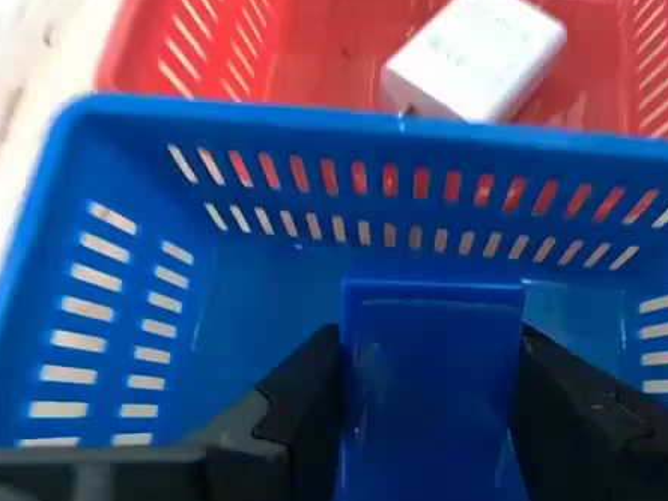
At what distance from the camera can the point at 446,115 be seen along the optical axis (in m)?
0.134

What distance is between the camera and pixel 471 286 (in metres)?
0.084

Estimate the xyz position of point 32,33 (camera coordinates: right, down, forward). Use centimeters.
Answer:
(-11.2, -8.1, 19.2)

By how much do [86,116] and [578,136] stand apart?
9.8 cm

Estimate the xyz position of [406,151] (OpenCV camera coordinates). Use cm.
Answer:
(1.5, -2.0, 9.8)

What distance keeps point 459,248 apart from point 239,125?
0.225ft

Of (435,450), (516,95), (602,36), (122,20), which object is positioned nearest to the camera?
(435,450)

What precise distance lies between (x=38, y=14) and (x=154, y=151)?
12.8cm

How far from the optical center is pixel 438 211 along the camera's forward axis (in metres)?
0.116

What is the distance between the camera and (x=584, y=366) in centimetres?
7.8

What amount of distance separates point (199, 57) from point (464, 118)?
7.3 cm

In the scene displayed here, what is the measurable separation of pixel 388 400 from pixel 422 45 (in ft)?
0.333

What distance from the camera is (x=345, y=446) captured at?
92mm

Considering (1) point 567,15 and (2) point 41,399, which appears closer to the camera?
(2) point 41,399

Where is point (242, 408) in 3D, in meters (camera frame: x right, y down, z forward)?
(-0.012, 0.022, 0.069)

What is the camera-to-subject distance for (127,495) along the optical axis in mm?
36

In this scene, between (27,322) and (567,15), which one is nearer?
(27,322)

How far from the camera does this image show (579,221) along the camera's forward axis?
11.0cm

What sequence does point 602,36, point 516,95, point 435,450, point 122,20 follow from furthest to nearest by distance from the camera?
point 602,36, point 516,95, point 122,20, point 435,450

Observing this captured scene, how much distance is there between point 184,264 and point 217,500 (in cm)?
10.7

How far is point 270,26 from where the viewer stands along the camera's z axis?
0.557 ft

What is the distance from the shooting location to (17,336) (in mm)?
95

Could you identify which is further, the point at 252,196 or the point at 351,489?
the point at 252,196
